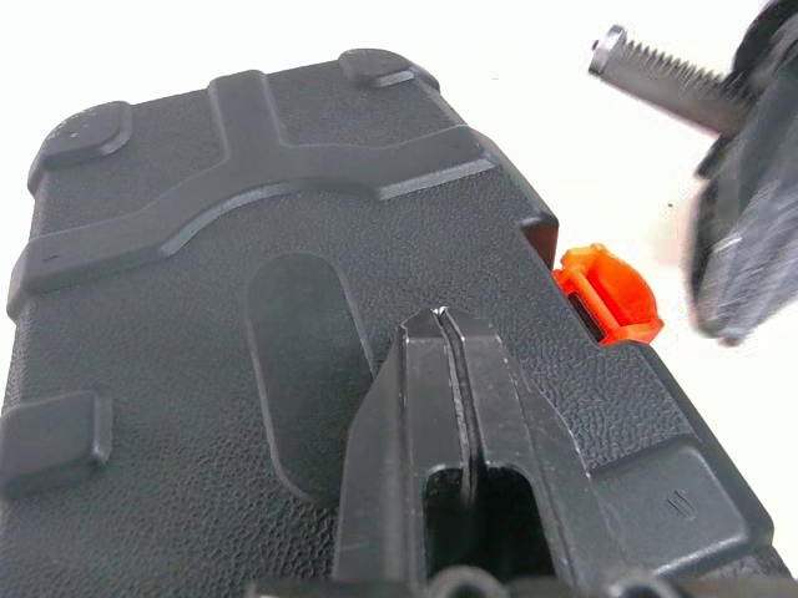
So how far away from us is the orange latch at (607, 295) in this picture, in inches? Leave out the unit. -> 4.3
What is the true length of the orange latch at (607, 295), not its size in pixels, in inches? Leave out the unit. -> 1.0
